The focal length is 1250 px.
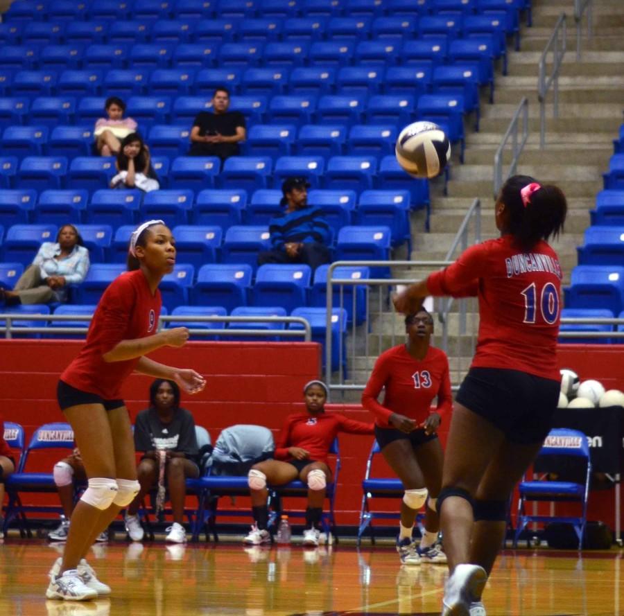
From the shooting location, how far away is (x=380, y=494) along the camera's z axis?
1097 cm

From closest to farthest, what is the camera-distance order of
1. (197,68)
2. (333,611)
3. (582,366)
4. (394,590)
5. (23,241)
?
(333,611) → (394,590) → (582,366) → (23,241) → (197,68)

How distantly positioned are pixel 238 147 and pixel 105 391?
9.26 metres

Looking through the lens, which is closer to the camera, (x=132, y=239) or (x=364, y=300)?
(x=132, y=239)

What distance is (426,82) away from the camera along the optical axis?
53.8 feet

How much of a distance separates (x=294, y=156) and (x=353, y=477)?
507 cm

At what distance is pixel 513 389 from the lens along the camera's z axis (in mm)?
5203

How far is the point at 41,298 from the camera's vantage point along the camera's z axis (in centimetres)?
1294

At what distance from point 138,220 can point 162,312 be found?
229 cm

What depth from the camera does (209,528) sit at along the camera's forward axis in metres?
11.5

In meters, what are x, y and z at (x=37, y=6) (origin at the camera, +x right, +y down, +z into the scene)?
(-4.55, -4.99, 20.72)

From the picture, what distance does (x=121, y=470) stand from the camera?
6746 millimetres

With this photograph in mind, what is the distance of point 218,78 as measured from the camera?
57.6 ft

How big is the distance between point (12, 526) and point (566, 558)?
544cm

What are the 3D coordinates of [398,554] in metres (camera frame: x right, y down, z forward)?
(0.69, 1.98, 10.05)

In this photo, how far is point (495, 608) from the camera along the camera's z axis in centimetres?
648

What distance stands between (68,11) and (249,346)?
34.9 feet

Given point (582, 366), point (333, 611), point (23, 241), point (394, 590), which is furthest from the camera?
point (23, 241)

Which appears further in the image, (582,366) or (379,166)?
(379,166)

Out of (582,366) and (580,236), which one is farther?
(580,236)

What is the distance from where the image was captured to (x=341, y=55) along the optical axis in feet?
57.7

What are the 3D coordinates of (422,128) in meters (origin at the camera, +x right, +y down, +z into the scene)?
(0.67, -1.09, 7.58)

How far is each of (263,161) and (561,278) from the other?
969 cm
